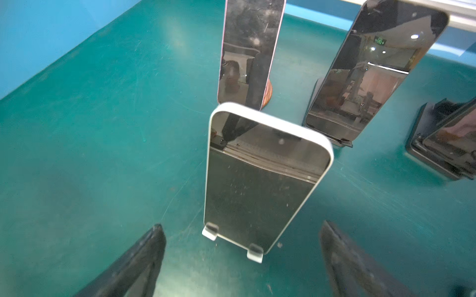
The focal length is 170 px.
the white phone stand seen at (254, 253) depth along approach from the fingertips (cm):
4.8
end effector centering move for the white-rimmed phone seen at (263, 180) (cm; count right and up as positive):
(+1.9, +0.9)
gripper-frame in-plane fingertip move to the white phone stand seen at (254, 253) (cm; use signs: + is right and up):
(+1.9, -8.9)
